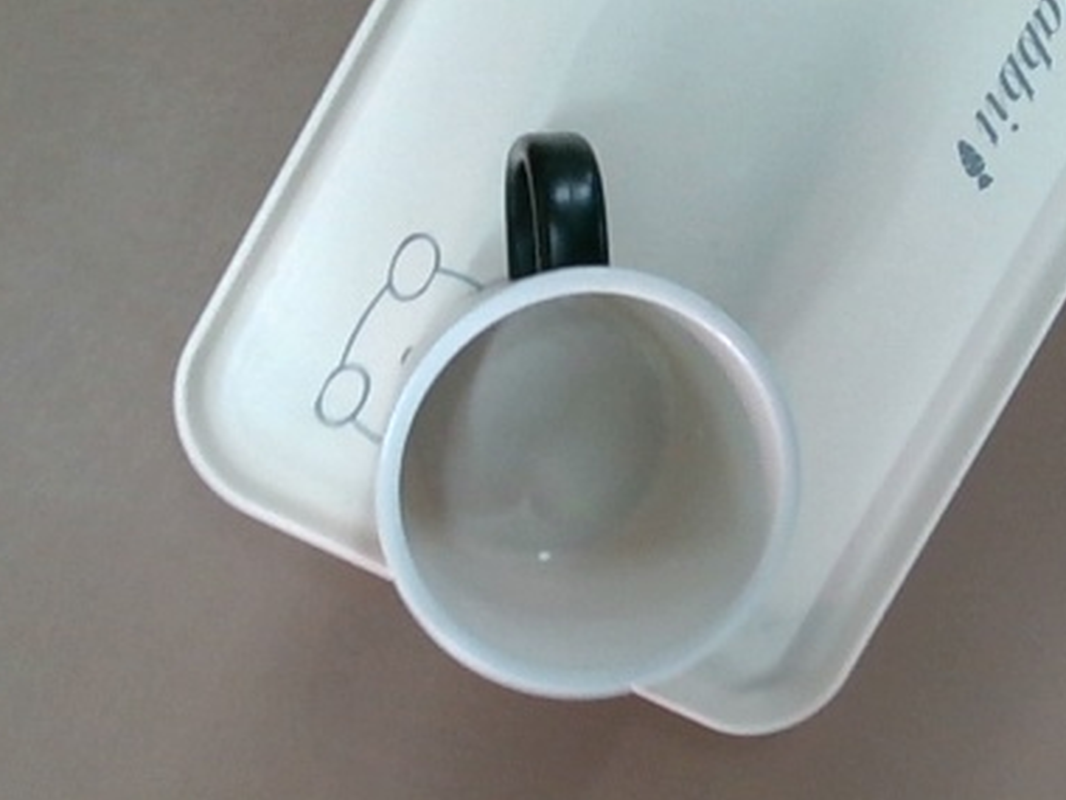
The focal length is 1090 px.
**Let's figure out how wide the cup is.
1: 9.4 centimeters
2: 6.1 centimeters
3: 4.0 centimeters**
1: 9.4 centimeters

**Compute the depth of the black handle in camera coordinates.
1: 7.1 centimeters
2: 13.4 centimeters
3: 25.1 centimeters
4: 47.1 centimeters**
3: 25.1 centimeters

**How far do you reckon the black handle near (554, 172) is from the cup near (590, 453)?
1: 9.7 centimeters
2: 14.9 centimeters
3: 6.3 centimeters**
1: 9.7 centimeters

